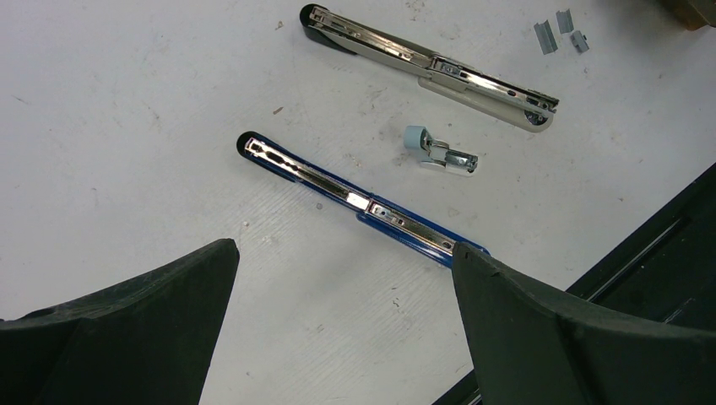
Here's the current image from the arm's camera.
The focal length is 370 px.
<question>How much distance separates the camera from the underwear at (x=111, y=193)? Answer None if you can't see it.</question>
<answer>None</answer>
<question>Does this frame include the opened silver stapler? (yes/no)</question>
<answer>yes</answer>
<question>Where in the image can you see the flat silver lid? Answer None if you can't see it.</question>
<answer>None</answer>
